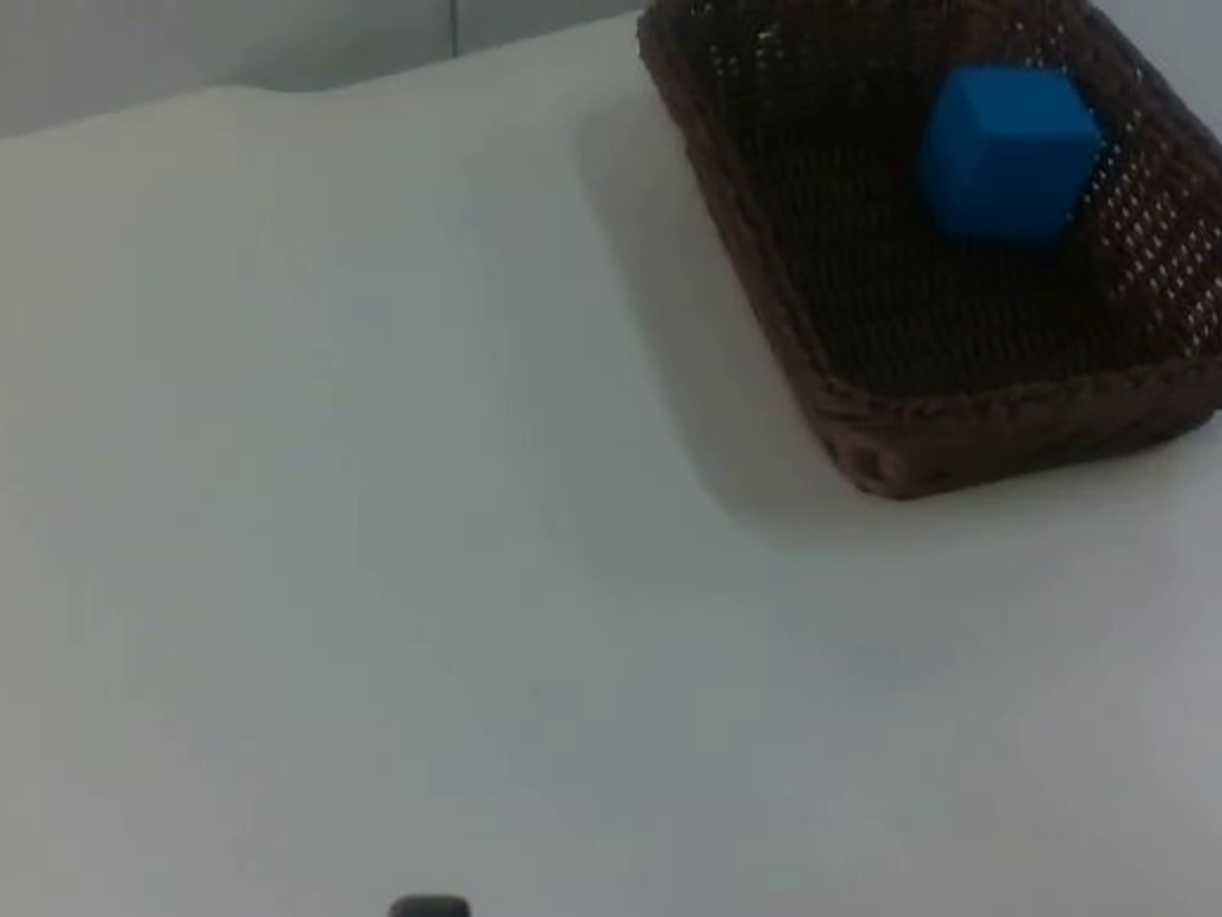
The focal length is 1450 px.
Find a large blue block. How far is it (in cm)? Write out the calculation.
Location: (1002, 152)
Opposite edges: (1000, 244), (1025, 66)
Apparent span = sqrt((1025 - 1000)^2 + (244 - 66)^2) = 180 px
Real span: about 7.1 cm
Distance from the camera = focal length * real span / apparent span = 1450 * 7.1 / 180 = 57.2 cm
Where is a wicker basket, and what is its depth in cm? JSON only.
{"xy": [751, 238], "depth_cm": 53.2}
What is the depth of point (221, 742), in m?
0.476
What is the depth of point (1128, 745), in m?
0.467
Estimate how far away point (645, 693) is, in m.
0.484
